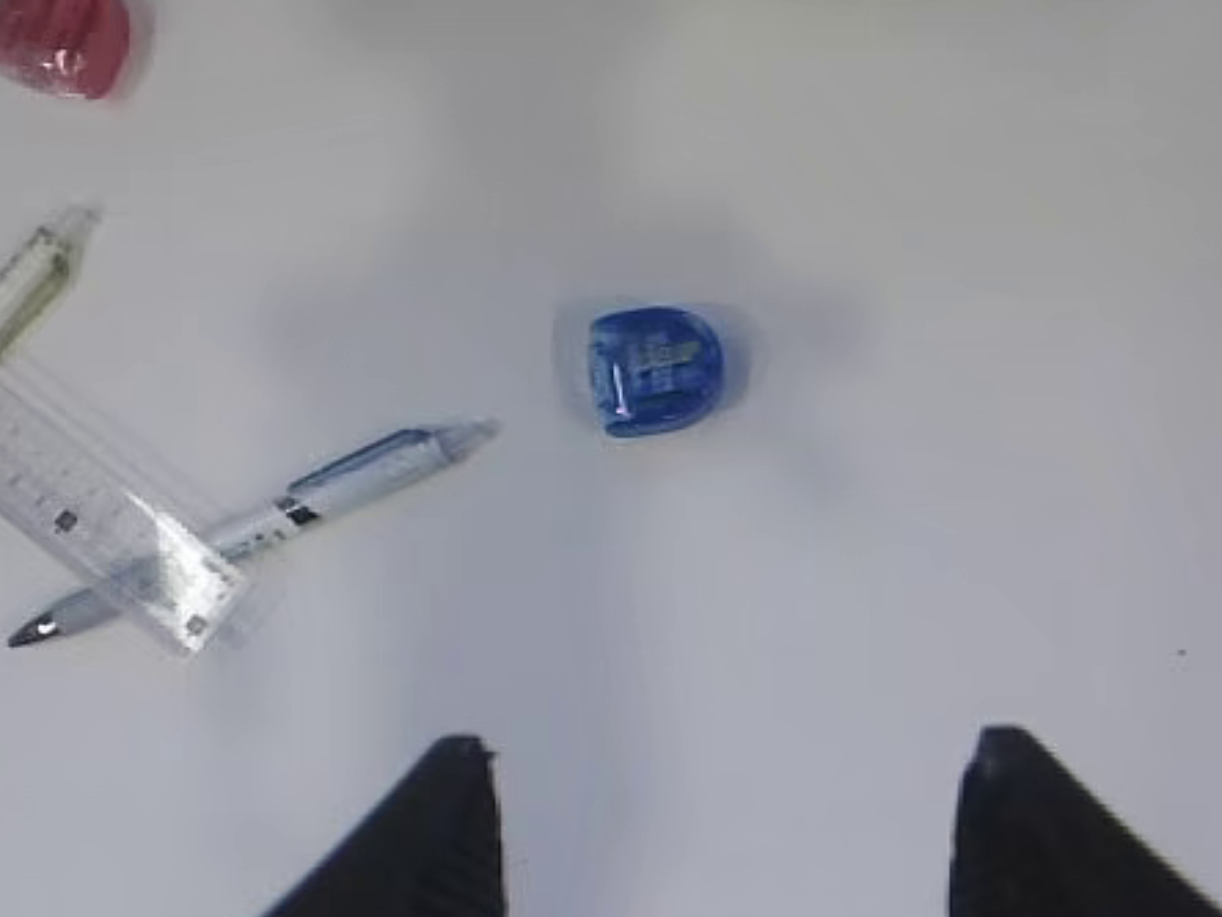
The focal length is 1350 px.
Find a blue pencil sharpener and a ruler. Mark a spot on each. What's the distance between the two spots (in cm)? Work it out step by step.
Blue pencil sharpener: pixel (650, 373), depth ≈ 39.9 cm
Ruler: pixel (26, 464), depth ≈ 41.3 cm
Difference in the image plane ≈ 19.2 cm
Depth difference = 41.3 − 39.9 = 1.4 cm
Total distance = √(difference in the image plane² + depth difference²) = √(19.2² + 1.4²) = 19.3 cm
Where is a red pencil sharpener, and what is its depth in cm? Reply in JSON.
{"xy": [56, 23], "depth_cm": 41.7}
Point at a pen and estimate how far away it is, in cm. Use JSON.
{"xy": [262, 532], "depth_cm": 40.2}
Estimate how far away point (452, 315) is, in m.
0.420
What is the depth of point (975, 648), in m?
0.405
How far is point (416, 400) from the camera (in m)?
0.416
